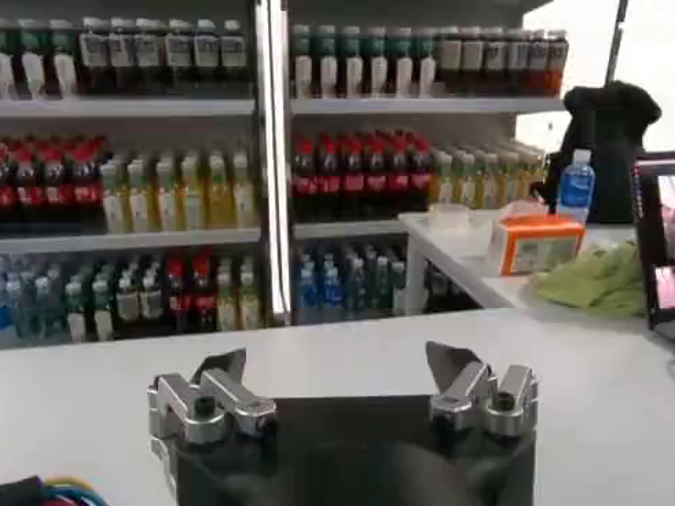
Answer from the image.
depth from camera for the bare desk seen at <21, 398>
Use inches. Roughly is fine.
19 in
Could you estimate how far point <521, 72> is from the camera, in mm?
1410 mm
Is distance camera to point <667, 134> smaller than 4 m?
yes
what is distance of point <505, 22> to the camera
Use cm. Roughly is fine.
168 cm
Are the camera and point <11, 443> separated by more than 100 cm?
no
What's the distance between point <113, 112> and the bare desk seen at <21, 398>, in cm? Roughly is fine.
92 cm
